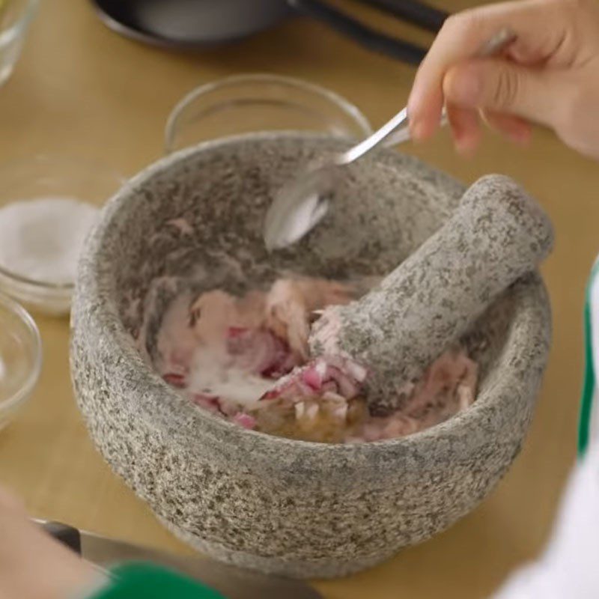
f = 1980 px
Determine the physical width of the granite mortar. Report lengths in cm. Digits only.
17.0

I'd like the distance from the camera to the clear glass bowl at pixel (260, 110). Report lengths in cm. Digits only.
96.7

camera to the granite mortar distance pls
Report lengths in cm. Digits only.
68.0

